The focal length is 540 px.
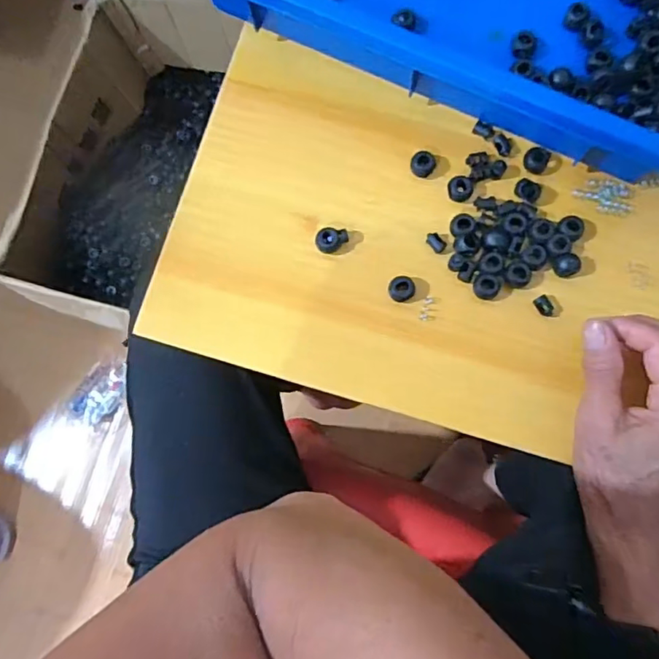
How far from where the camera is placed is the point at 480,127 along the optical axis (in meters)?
0.369

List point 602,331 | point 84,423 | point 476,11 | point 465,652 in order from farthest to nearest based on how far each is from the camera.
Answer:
1. point 84,423
2. point 476,11
3. point 602,331
4. point 465,652

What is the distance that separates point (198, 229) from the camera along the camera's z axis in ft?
1.217

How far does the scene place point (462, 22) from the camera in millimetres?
383

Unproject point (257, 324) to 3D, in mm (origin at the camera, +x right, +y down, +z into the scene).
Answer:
(-48, -3, 368)

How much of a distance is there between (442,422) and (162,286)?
0.205 meters

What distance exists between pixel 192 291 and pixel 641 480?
0.291m

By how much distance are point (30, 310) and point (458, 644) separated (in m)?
0.928

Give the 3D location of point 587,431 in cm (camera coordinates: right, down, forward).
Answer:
(14.5, 5.7, 29.7)

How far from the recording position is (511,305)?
351 mm

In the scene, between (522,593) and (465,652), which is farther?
(522,593)

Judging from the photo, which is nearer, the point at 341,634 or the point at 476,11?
the point at 341,634

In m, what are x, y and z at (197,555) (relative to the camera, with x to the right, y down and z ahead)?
(-0.044, 0.077, 0.184)

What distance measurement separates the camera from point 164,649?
0.154m

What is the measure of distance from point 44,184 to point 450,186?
0.581 metres

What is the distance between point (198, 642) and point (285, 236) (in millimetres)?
266

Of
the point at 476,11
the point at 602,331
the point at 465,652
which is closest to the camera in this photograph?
the point at 465,652

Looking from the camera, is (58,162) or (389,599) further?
(58,162)

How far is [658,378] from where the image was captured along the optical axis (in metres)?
0.283

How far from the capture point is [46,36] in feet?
3.008

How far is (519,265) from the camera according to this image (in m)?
0.345

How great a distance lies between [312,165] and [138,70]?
0.603m

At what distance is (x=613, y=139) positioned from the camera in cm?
31.0
